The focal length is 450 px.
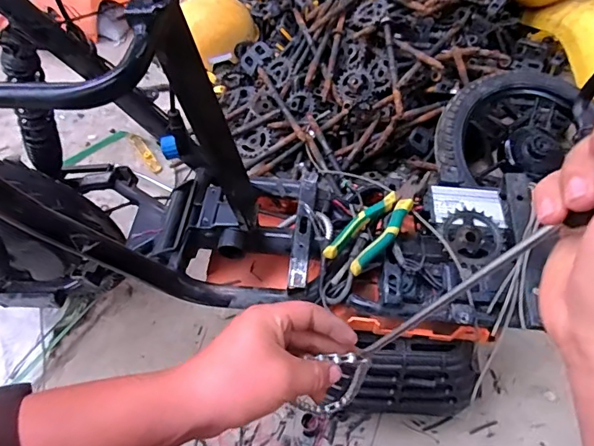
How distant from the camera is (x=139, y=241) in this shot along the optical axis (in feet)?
2.14

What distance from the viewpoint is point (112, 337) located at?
0.88 m

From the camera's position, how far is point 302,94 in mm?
1109

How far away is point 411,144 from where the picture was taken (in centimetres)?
104.9

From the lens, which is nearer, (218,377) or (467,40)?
(218,377)

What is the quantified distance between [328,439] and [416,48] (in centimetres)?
84.4

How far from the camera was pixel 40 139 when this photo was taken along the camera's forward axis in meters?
0.66

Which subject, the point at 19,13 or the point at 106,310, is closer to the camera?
the point at 19,13

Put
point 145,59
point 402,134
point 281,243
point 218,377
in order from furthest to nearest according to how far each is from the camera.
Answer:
point 402,134, point 281,243, point 145,59, point 218,377

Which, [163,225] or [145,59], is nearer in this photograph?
[145,59]

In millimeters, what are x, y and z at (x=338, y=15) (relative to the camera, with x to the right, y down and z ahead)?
(105, -519, 1133)

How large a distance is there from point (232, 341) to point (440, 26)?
102.7cm

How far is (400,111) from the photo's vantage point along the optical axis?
1.00m

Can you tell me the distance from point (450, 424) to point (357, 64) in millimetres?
800

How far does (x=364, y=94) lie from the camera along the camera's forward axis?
3.504ft

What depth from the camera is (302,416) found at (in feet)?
2.53

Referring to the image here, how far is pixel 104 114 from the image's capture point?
122.8 cm

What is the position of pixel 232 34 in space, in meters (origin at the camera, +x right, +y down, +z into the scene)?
(-0.185, -0.537, 1.291)

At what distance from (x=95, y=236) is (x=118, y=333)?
46.3 cm

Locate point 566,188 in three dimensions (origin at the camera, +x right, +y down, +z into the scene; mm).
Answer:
(128, -17, 214)

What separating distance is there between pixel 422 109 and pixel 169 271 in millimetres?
723

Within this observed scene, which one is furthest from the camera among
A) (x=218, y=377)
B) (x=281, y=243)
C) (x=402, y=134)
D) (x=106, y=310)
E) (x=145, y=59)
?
(x=402, y=134)

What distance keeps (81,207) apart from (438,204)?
0.51 meters
